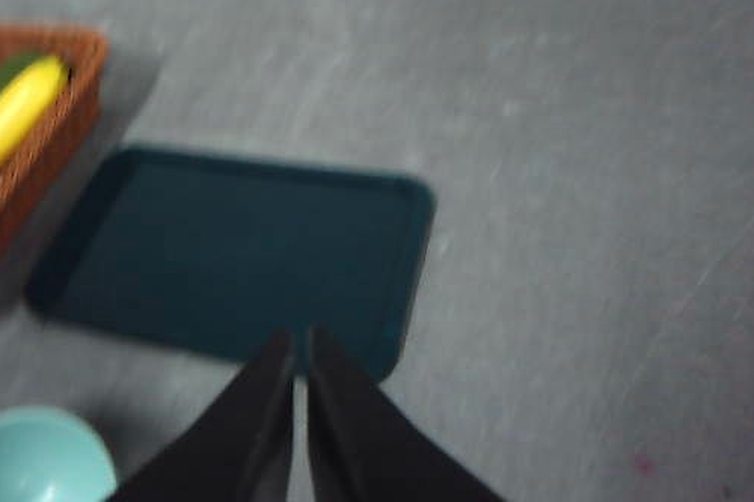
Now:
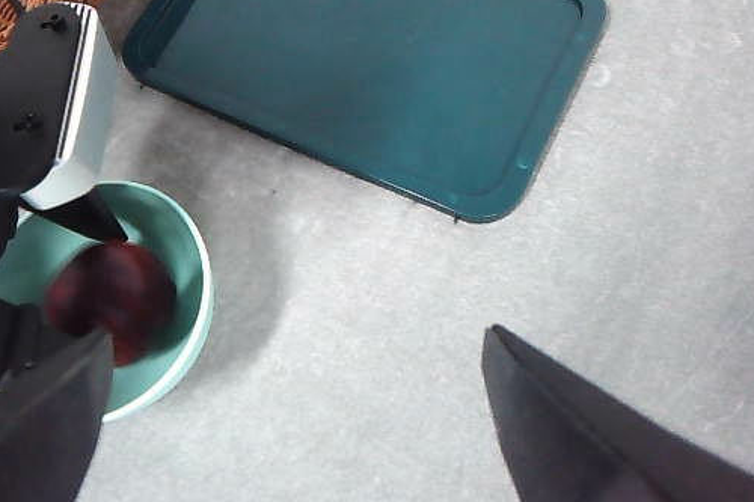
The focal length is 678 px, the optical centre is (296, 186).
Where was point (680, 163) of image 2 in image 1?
[518, 306]
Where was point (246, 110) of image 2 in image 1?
[143, 329]
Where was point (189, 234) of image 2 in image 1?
[94, 453]
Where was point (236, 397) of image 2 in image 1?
out of view
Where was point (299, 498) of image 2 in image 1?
out of view
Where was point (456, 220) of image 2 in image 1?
hidden
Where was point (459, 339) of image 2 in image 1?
out of view
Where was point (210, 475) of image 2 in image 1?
out of view
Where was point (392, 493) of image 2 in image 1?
out of view
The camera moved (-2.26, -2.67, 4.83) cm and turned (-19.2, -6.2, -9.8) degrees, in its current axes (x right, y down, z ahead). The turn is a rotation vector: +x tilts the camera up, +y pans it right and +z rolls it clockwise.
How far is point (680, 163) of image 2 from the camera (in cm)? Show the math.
Match in image 1: (518, 306)
Lens distortion: small
Without the rotation = (518, 306) rotated by (19.2, 6.2, 9.8) degrees = (594, 122)
Disparity in x = 594 - 680 = -86 px
Pixels from centre = 594 - 296 = 298 px
Depth = (focal length * move right - pixels from centre * move ahead) / disparity = (678 * (-2.26) - 298 * 4.83) / (-86) = (-1532.28 - 1439.34) / (-86) = -2971.62 / (-86) = 34.6 cm
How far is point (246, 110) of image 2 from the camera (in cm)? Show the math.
Match in image 1: (143, 329)
Lens distortion: small
Without the rotation = (143, 329) rotated by (19.2, 6.2, 9.8) degrees = (218, 78)
Disparity in y = 78 - 110 = -32 px
Pixels from centre = 78 - 186 = -108 px
Depth = (focal length * move down - pixels from centre * move ahead) / disparity = (678 * (-2.67) - (-108) * 4.83) / (-32) = (-1810.26 - (-521.64)) / (-32) = -1288.62 / (-32) = 40.3 cm
